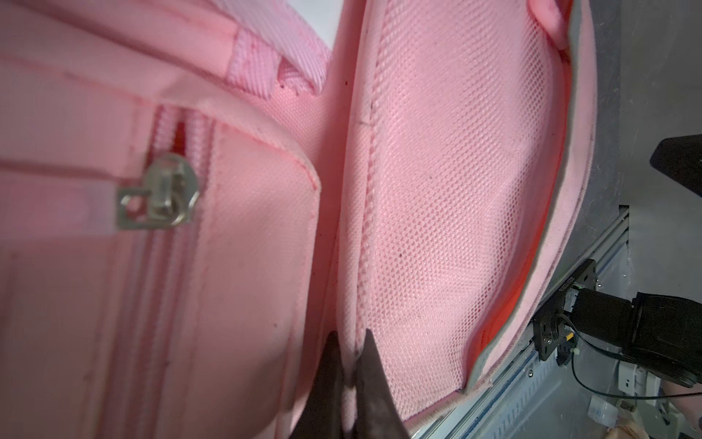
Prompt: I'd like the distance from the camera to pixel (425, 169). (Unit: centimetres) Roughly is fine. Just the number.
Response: 9

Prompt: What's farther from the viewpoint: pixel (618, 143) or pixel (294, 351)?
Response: pixel (618, 143)

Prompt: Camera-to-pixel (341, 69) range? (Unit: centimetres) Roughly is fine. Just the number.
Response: 8

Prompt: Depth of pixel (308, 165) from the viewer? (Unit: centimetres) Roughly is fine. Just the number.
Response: 7

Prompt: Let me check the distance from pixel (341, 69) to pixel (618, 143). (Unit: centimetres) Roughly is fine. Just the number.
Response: 66

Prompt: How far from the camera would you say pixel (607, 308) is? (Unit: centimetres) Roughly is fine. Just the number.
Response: 34

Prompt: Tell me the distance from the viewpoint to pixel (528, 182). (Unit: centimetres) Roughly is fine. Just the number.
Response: 12

